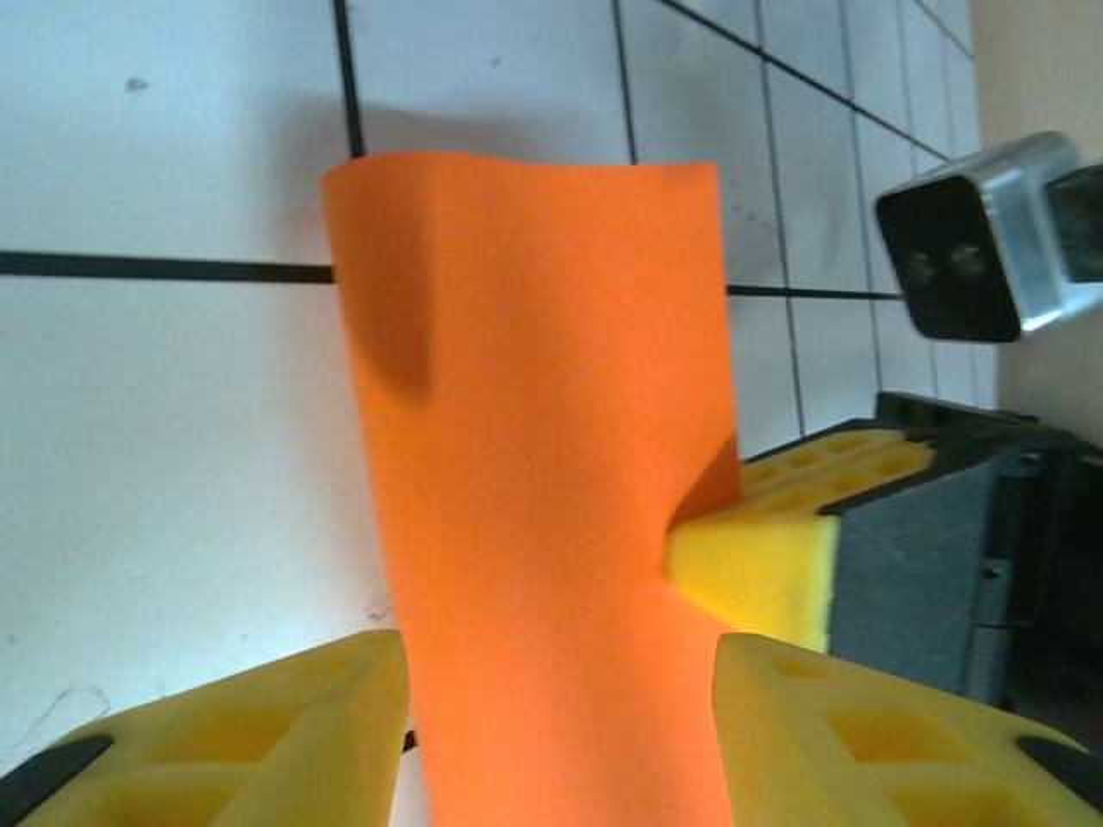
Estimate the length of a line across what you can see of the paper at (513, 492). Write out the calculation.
Physical size: about 8.2 cm
Edges: (375, 502), (738, 477)
Size in the image = sqrt((738 - 375)^2 + (502 - 477)^2) = 364 px
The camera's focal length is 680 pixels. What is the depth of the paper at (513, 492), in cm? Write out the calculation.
Depth = focal length * physical size / size in the image = 680 * 8.2 / 364 = 15.3 cm
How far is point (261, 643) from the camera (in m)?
0.125
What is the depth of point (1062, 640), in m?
0.143
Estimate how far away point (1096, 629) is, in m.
0.137
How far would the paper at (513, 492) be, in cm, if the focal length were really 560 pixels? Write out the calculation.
Depth = focal length * physical size / size in the image = 560 * 8.2 / 364 = 12.6 cm
